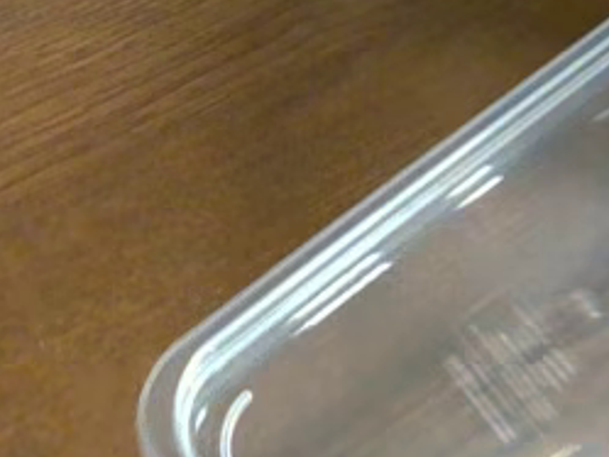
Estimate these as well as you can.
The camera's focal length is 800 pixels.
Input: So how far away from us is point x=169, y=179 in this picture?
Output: 29.2 cm
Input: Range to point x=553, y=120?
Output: 32.8 cm
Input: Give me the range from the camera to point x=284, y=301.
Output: 28.5 cm
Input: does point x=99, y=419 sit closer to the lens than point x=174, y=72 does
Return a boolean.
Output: true
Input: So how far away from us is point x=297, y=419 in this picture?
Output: 27.4 cm
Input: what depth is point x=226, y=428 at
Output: 26.8 cm
